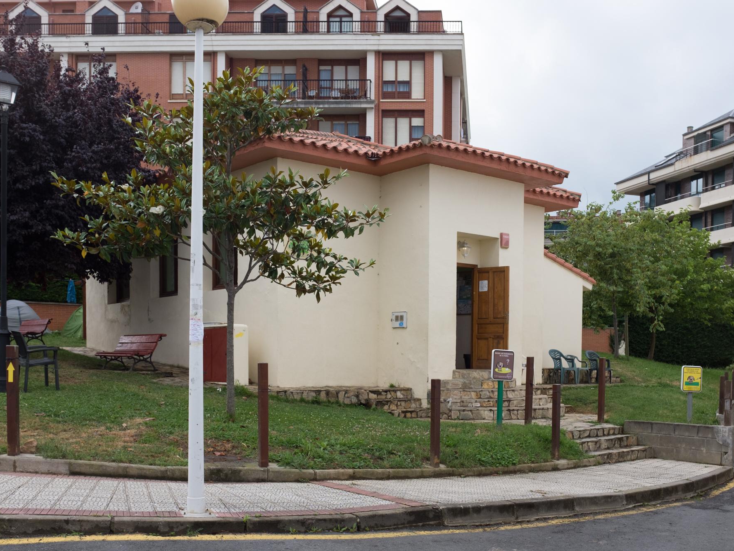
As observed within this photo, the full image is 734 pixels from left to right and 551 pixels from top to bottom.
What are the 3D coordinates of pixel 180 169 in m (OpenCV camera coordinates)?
(-2.52, -1.43, 10.19)

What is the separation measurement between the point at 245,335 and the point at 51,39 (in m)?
32.5

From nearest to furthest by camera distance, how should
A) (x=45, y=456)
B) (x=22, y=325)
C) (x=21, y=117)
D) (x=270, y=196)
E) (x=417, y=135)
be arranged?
(x=45, y=456)
(x=270, y=196)
(x=21, y=117)
(x=22, y=325)
(x=417, y=135)

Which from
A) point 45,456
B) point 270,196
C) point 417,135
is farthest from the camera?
point 417,135

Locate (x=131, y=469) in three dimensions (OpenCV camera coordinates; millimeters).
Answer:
(-2466, 2029, 7865)

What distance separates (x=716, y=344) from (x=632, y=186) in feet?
87.2

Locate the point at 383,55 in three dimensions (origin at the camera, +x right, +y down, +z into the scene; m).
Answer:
(0.88, -11.52, 39.59)

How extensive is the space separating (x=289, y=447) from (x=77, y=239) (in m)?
4.21

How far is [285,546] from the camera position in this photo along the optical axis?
237 inches

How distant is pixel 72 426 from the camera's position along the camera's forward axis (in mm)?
9360

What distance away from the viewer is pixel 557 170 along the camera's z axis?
15912 mm

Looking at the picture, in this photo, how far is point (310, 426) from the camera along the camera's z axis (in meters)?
10.4

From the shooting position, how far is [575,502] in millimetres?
8283

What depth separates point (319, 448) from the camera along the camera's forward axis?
9114 mm

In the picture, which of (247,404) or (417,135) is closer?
(247,404)

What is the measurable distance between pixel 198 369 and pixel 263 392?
68.6 inches

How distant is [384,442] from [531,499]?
7.61 ft

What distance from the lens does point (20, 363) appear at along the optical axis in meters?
11.6

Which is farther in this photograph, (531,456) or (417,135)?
(417,135)

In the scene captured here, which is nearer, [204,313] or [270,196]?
[270,196]

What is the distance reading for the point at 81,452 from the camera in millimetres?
8139

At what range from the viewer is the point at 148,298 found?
19.0m

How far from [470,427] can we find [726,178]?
44.9m
